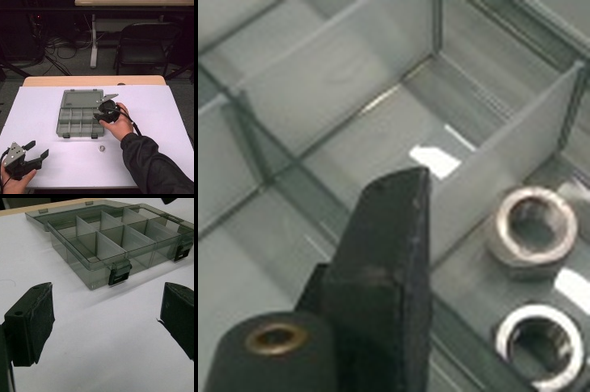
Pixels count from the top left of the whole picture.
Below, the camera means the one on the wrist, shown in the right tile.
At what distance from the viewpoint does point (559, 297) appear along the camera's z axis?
0.562ft

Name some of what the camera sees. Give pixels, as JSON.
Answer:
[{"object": "open compartment box", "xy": [202, 101]}]

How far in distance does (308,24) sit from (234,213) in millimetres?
66

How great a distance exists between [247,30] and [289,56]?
0.206 feet

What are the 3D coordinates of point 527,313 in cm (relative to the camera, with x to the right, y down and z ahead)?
(3.1, 2.7, 15.9)

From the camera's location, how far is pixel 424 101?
7.92 inches

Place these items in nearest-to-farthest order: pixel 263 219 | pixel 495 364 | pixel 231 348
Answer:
pixel 231 348 → pixel 495 364 → pixel 263 219

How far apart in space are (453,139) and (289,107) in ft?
0.154

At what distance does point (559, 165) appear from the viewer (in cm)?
18.7

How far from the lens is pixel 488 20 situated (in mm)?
210

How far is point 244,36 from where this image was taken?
21.6 cm

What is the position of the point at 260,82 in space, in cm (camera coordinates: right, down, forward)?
(-2.9, -2.6, 16.1)

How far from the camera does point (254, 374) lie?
0.212 ft

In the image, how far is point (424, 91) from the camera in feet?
0.665

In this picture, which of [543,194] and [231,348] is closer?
[231,348]

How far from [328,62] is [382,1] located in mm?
20

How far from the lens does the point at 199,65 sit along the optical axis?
16.2 centimetres

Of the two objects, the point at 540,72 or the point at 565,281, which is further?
the point at 540,72
